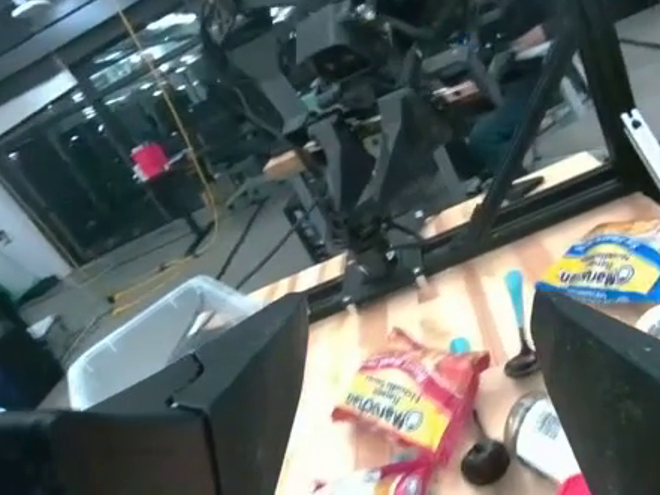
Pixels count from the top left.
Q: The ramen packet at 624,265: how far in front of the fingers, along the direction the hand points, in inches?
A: 12.5 in along the approach axis.
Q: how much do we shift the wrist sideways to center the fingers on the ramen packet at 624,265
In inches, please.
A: 8.5 in to the right.
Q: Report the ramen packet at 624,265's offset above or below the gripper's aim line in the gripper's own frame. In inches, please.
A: The gripper should go 5.1 in down.
